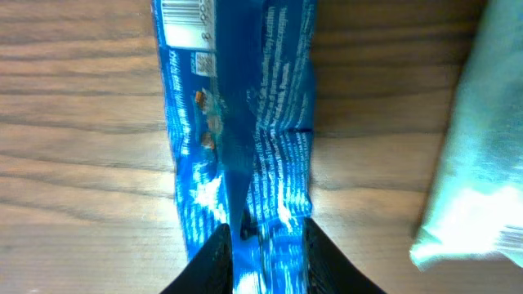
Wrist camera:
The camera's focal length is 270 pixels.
- the green packet L-R distance from jaws: Right by 3 inches.
